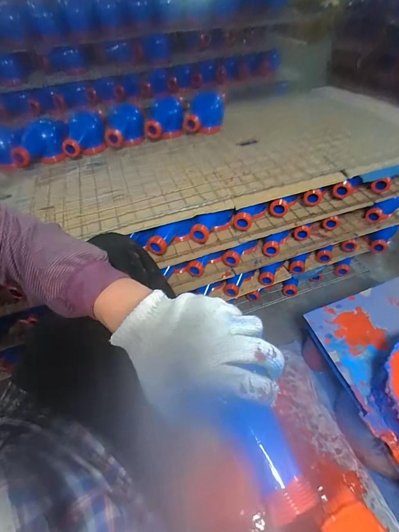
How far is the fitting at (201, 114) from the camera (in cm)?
79.3
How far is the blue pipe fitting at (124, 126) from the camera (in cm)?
82.0
